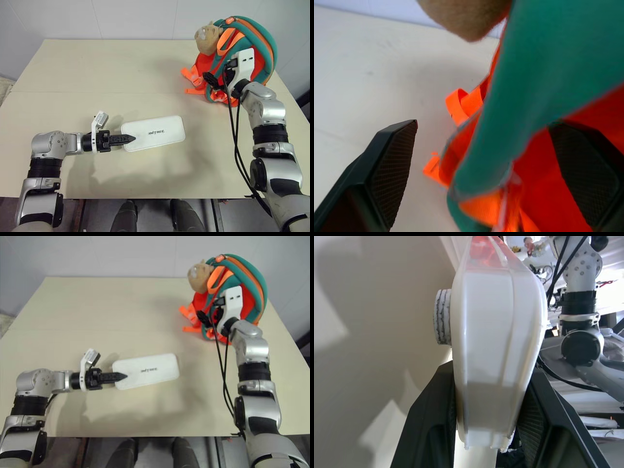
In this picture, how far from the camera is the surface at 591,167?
about 6.9cm
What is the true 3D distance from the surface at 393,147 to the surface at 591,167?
about 7.3cm
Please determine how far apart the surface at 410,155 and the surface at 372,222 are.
about 3.6cm
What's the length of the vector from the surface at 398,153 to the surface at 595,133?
about 7.9cm
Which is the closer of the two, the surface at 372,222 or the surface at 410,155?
the surface at 372,222
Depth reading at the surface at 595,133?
about 7.5cm
